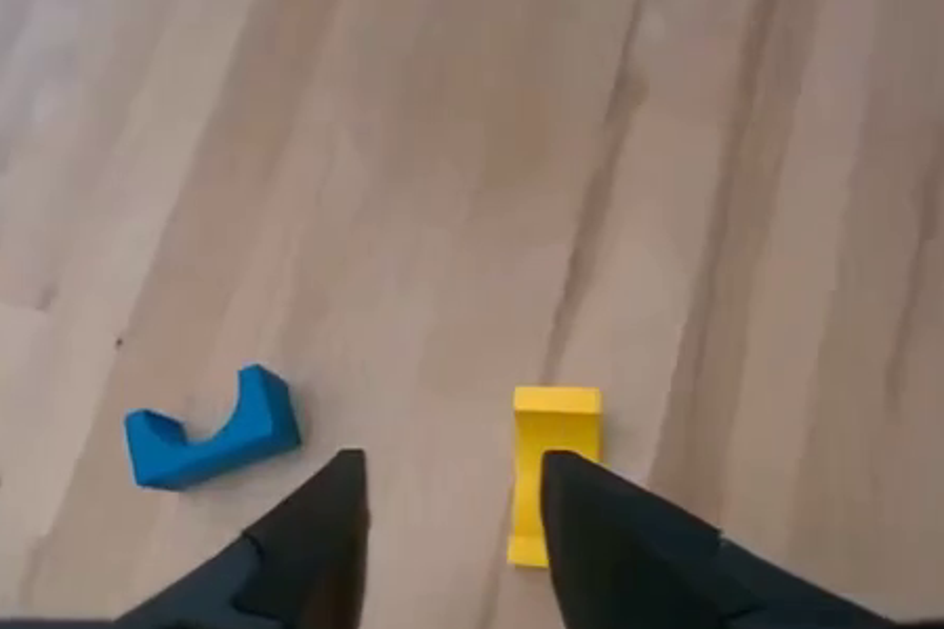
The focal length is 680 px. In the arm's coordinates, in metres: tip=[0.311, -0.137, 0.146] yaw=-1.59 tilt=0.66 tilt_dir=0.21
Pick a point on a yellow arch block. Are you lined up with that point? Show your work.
Yellow arch block: pixel (560, 411)
Where the gripper would land, going straight down: (486, 541)
Offset right in the picture ≈ 0.028 m
Offset up in the picture ≈ 0.041 m
Picture right, in the arm's axes = (cos(yaw), sin(yaw)) = (cos(-1.59), sin(-1.59)) = (-0.019, -1.000)
Picture up, in the arm's axes = (-sin(yaw), cos(yaw)) = (1.000, -0.019)
Move = offset right × picture right + offset up × picture up = 0.028 × (-0.019, -1.000) + 0.041 × (1.000, -0.019) = (0.040, -0.029) m
Goal = tip + move = (0.311, -0.137) + (0.040, -0.029) = (0.351, -0.166) m
Distance to move = √(0.040² + (-0.029)²) = 0.049 m
Lined up (within 0.02 m)? 0.049 ≥ 0.02, so no
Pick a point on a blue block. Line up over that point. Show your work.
Blue block: pixel (177, 461)
Where the gripper would land, going straight down: (486, 541)
Offset right in the picture ≈ -0.115 m
Offset up in the picture ≈ 0.029 m
Picture right, in the arm's axes = (cos(yaw), sin(yaw)) = (cos(-1.59), sin(-1.59)) = (-0.019, -1.000)
Picture up, in the arm's axes = (-sin(yaw), cos(yaw)) = (1.000, -0.019)
Move = offset right × picture right + offset up × picture up = -0.115 × (-0.019, -1.000) + 0.029 × (1.000, -0.019) = (0.031, 0.114) m
Goal = tip + move = (0.311, -0.137) + (0.031, 0.114) = (0.342, -0.023) m
Distance to move = √(0.031² + 0.114²) = 0.118 m
Lined up already (within 0.02 m)? 0.118 ≥ 0.02, so no
